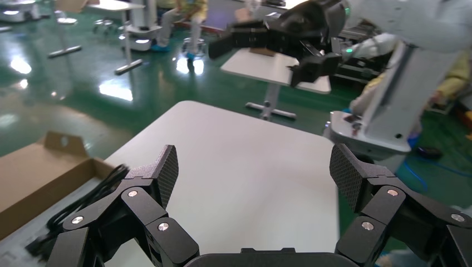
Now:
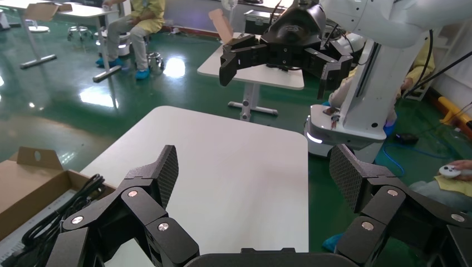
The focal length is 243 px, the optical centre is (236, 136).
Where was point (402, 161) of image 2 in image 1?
[424, 175]
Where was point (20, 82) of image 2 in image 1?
[46, 71]
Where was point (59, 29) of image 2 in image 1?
[85, 22]
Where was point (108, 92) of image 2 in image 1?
[128, 85]
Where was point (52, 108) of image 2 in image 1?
[73, 98]
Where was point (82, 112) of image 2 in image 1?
[102, 103]
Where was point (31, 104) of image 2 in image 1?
[53, 93]
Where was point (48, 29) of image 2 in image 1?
[75, 21]
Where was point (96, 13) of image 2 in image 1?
[122, 7]
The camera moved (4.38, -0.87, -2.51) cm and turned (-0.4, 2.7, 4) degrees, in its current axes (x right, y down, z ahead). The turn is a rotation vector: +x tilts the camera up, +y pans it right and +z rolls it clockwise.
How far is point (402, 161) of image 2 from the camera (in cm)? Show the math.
Match in image 1: (424, 175)
Lens distortion: small
With the camera's turn undone = (424, 175) rotated by (0.4, -2.7, -4) degrees = (408, 160)
Parallax in x = 408 - 402 = 6 px, too small to triangulate
Depth by eye ≈ 217.7 cm
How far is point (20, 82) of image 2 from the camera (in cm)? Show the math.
Match in image 1: (46, 71)
Lens distortion: small
With the camera's turn undone = (46, 71) rotated by (0.4, -2.7, -4) degrees = (22, 81)
Parallax in x = 22 - 20 = 2 px, too small to triangulate
Depth by eye ≈ 273.3 cm
